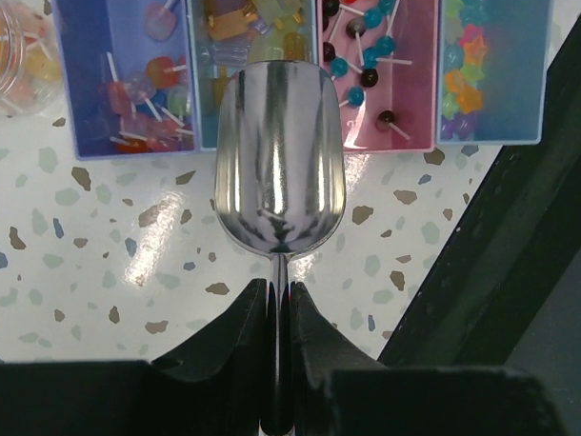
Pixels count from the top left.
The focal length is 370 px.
viewer distance to the point at [436, 11] (mm) = 236
the point at [22, 95] camera distance (mm) = 277
the point at [15, 111] depth from viewpoint (mm) = 282
Euclidean the point at [163, 261]–the point at [188, 357] (mm) = 251
camera distance the point at [163, 261] minus the point at [434, 128] (mm) = 66
the point at [22, 95] to the point at [335, 315] dist (mm) = 301
farther from lens, the point at [188, 357] or the point at [335, 315] = point at [335, 315]
